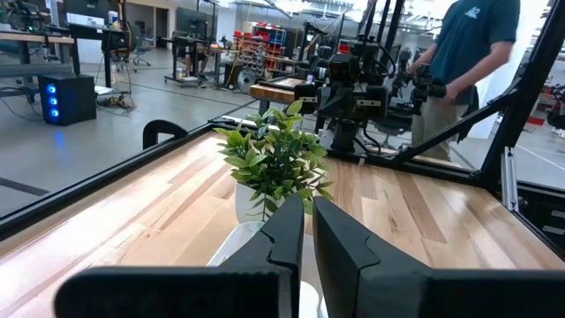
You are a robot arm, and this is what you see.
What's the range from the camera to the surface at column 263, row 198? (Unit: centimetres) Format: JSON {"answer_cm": 35.5}
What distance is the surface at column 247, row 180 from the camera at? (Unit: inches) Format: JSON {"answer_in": 13.9}
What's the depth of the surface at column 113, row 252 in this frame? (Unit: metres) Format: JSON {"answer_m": 0.325}
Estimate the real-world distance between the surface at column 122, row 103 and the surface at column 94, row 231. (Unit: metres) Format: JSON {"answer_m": 4.040}
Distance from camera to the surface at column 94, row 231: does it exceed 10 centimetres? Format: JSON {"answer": true}
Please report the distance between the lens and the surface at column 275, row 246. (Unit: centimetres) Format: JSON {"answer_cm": 6.7}
